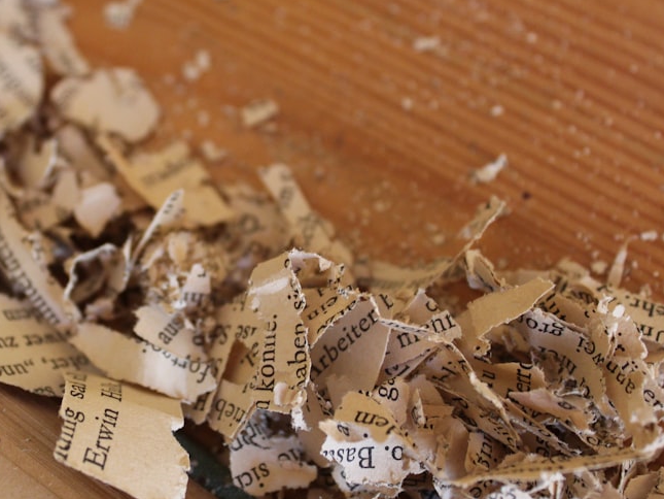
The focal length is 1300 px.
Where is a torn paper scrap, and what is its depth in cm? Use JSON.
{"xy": [124, 441], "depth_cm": 18.3}
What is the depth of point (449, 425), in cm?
18.6
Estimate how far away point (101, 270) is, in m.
0.210
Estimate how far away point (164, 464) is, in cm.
18.3
